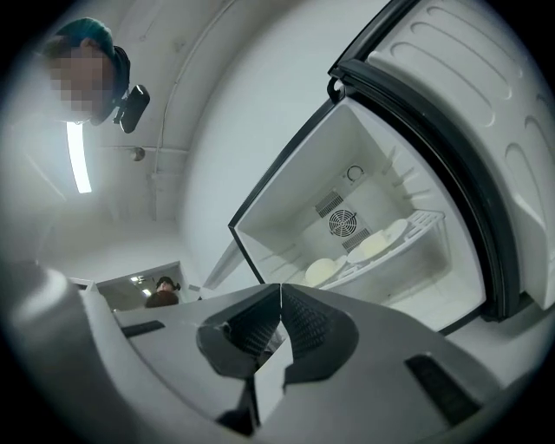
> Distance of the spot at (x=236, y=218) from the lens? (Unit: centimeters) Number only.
33.0
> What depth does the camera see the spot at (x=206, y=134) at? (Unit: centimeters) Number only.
120.3
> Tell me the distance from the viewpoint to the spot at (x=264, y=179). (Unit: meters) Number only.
0.260
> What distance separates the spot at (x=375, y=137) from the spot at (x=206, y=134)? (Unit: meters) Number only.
1.654
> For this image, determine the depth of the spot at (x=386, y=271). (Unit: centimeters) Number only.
31.2
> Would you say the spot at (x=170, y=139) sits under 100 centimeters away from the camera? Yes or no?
No
